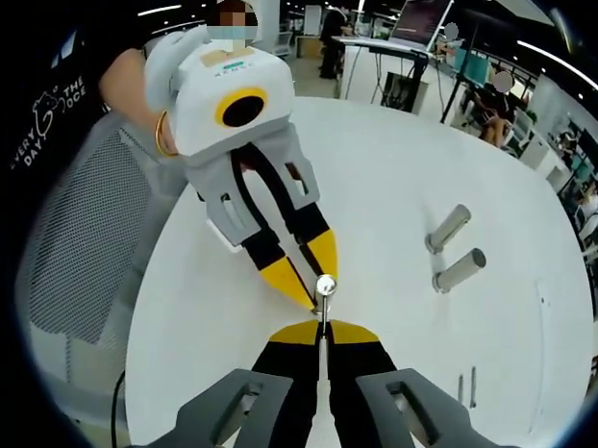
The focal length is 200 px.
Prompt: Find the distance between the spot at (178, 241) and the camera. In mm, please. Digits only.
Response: 208

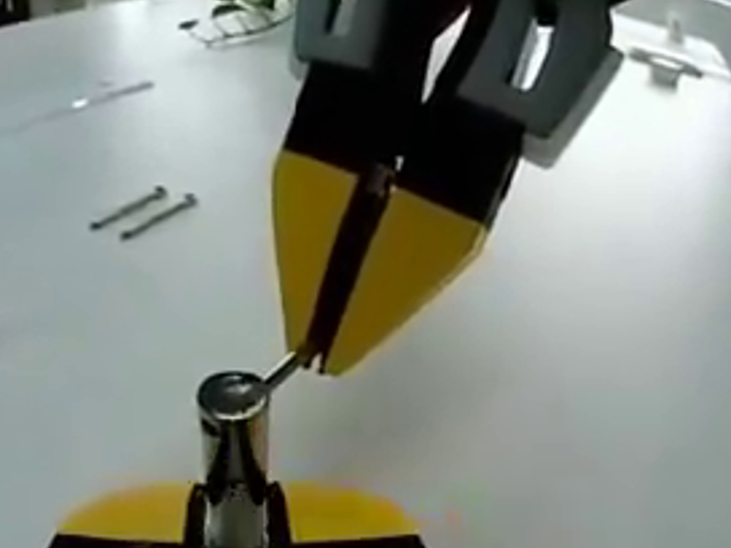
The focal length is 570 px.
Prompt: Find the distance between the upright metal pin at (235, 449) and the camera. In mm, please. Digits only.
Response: 103

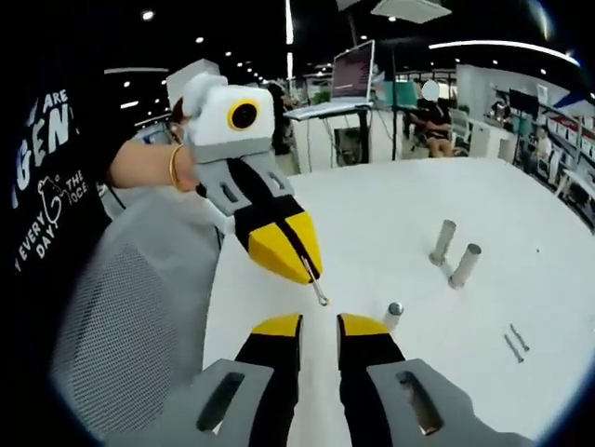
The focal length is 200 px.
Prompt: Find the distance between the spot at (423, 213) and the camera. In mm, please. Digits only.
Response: 329

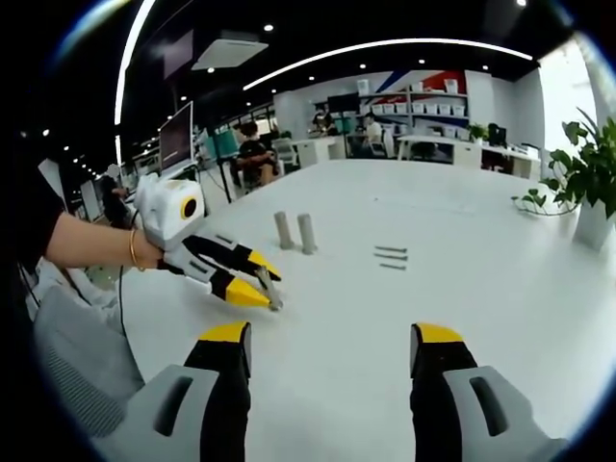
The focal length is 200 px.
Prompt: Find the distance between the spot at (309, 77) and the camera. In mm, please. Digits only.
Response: 4675

